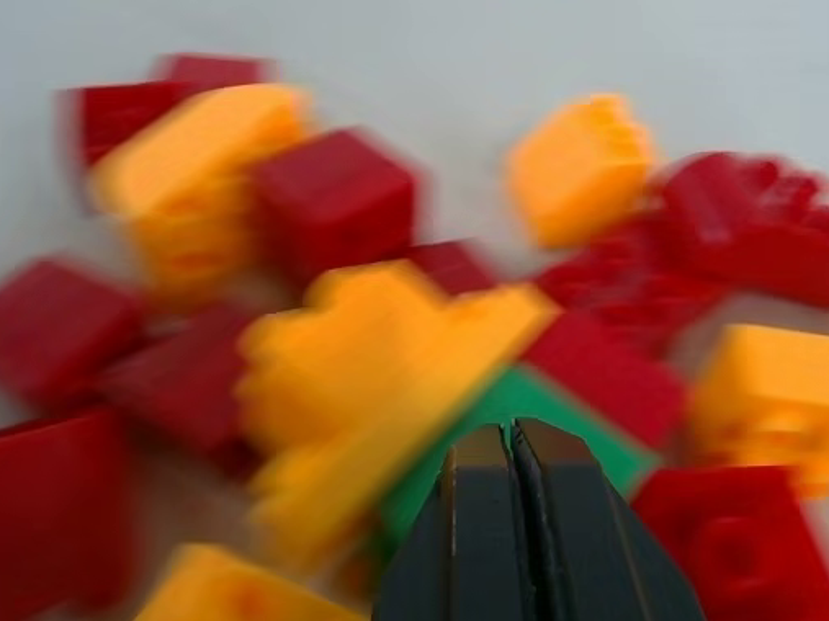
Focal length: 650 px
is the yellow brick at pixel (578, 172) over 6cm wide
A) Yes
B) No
B
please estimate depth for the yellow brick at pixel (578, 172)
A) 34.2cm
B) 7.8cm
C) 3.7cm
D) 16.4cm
D
